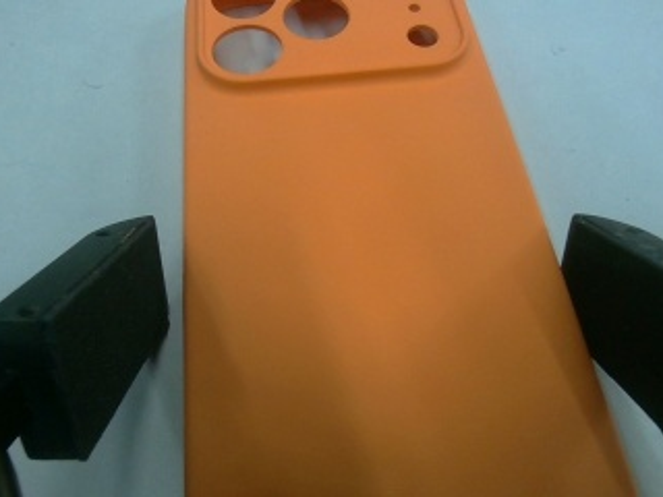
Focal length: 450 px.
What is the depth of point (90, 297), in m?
0.07
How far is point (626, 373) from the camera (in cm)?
7.1
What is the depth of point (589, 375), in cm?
7.2
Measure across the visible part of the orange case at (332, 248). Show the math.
True size ~ 6.7 cm
Endpoints: (185, 248), (552, 248)
Size in pixels = 552 - 185 = 367 px
